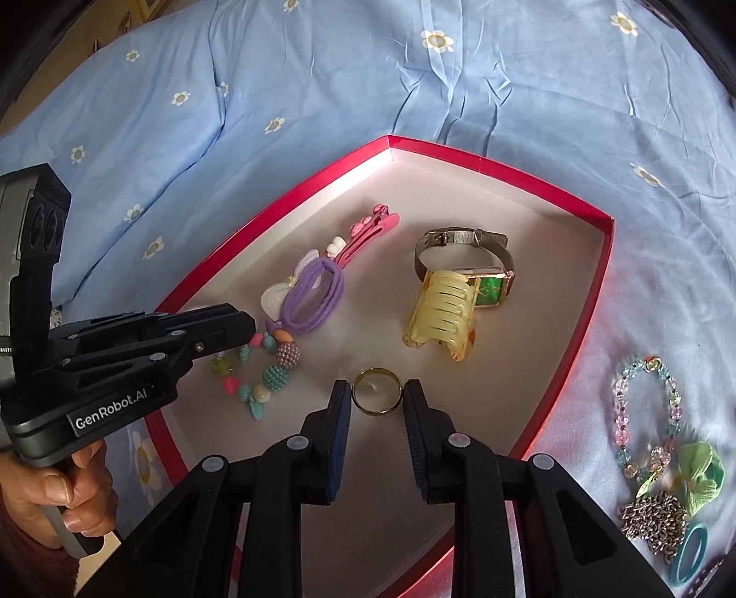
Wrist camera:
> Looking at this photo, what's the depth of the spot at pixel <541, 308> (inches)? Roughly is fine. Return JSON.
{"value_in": 5}
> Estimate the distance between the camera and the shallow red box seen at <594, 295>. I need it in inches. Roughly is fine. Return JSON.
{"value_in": 4}
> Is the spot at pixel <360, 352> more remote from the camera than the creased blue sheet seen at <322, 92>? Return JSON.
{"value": false}
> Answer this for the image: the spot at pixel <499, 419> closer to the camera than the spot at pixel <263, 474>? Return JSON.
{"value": false}
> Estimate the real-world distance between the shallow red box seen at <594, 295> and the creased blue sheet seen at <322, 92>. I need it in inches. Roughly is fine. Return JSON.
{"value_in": 19}
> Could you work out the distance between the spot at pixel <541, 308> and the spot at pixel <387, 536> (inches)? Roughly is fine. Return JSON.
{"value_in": 5}
